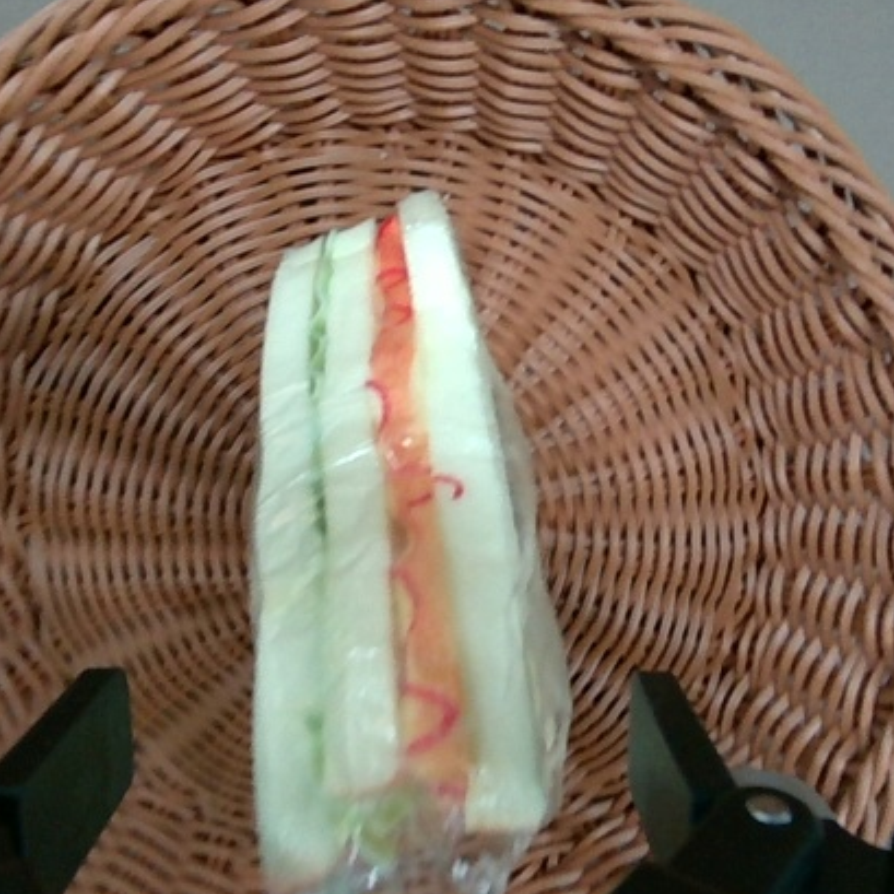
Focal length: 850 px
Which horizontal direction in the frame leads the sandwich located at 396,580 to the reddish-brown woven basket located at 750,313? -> right
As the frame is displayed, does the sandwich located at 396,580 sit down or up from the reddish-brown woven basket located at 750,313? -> down
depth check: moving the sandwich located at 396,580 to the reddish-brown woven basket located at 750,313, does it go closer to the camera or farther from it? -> farther
